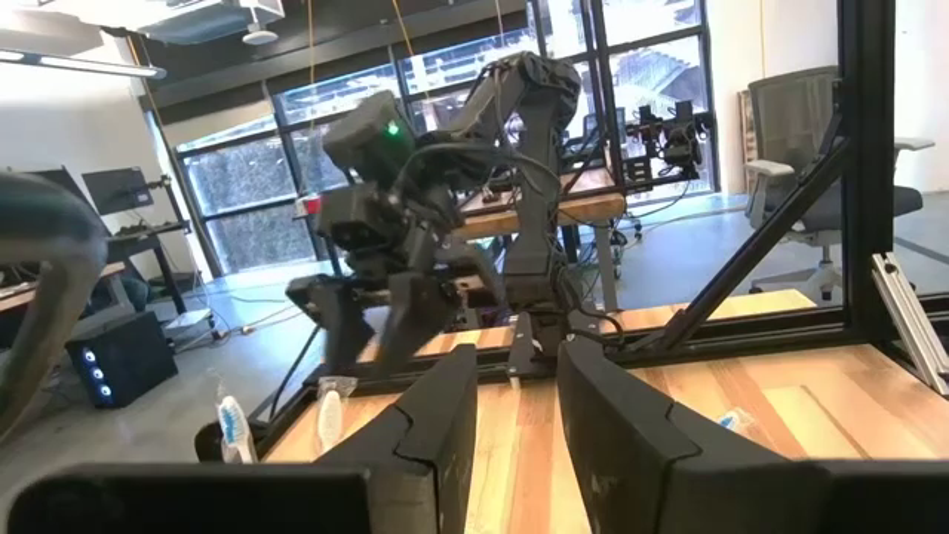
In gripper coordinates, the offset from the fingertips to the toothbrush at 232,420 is 16.9 cm to the left, 14.0 cm down and 16.0 cm forward.
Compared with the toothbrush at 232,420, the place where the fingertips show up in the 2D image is higher.
